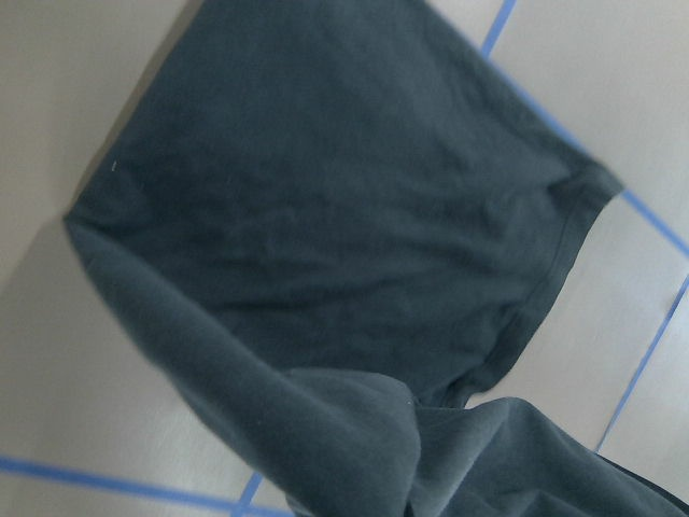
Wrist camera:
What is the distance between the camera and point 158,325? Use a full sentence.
Point 158,325 has a depth from the camera of 27.4 centimetres.

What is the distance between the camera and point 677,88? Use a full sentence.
Point 677,88 has a depth from the camera of 49.1 centimetres.

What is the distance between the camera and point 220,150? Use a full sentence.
Point 220,150 has a depth from the camera of 31.9 centimetres.

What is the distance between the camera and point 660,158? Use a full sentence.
Point 660,158 has a depth from the camera of 50.8 centimetres.

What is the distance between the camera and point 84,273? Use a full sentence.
Point 84,273 has a depth from the camera of 30.7 centimetres.

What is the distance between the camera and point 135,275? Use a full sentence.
Point 135,275 has a depth from the camera of 29.7 centimetres.

